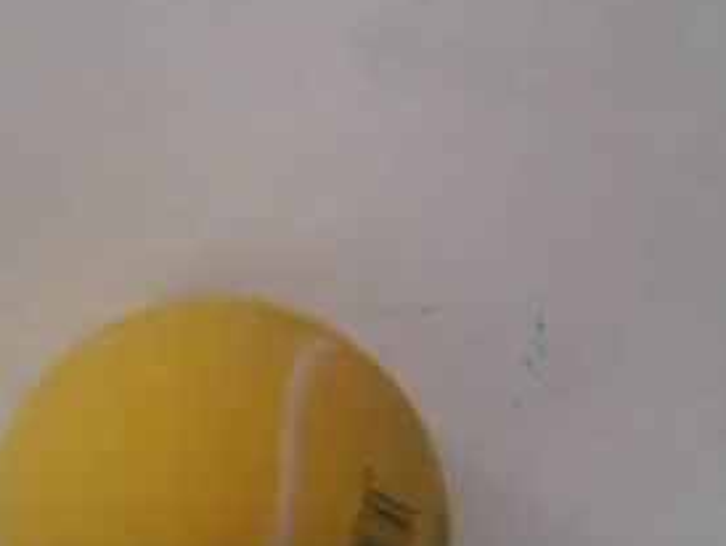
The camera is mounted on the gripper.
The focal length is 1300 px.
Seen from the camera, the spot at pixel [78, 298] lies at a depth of 179 millimeters.
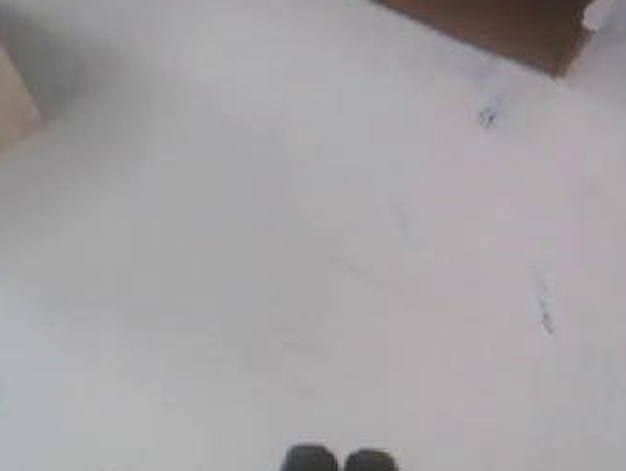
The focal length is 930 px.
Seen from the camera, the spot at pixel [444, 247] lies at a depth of 286 millimeters.
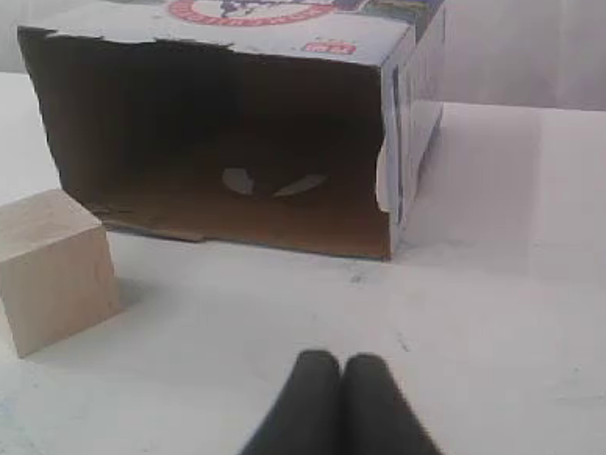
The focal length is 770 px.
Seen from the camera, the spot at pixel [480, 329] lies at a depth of 417 millimeters.
